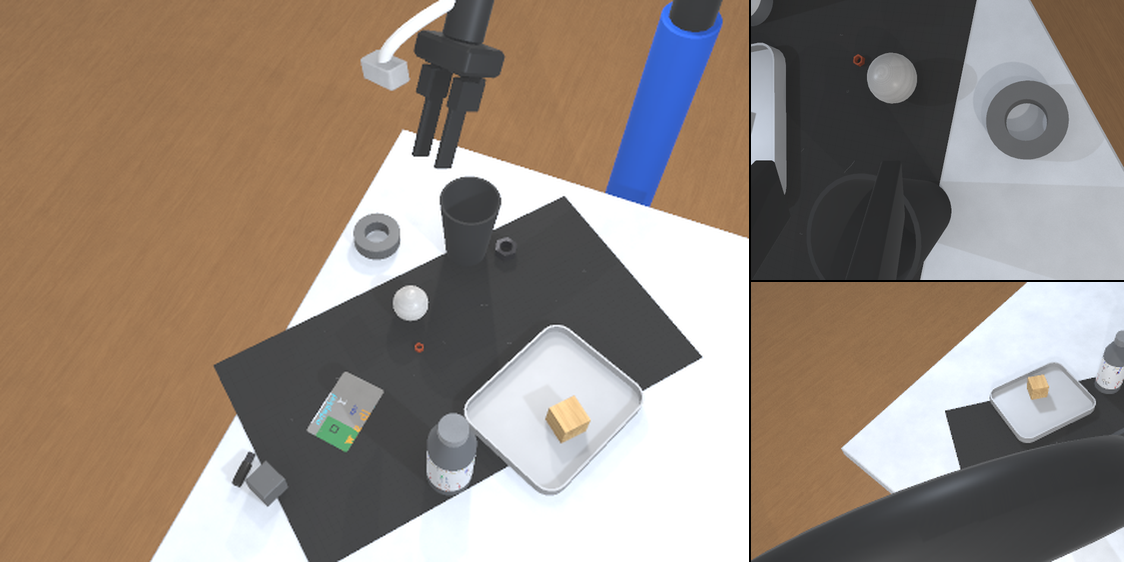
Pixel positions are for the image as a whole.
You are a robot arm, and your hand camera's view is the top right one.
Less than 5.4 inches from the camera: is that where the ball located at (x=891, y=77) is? no
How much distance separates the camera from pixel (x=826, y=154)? The distance between the lens and pixel (x=826, y=154) is 12 inches.
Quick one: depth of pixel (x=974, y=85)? The camera's distance to pixel (x=974, y=85) comes out to 10 inches.
